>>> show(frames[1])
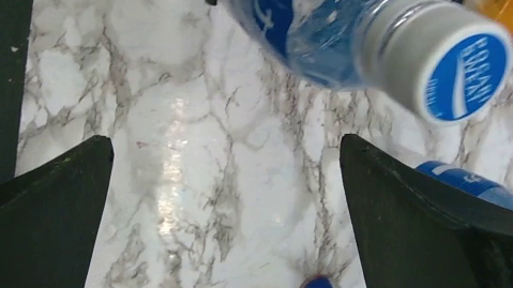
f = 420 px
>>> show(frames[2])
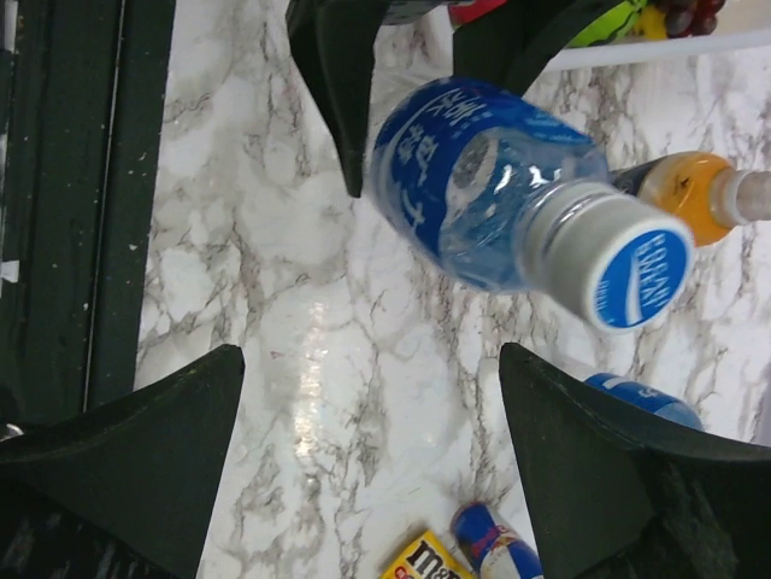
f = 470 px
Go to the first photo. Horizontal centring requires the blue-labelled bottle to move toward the left.
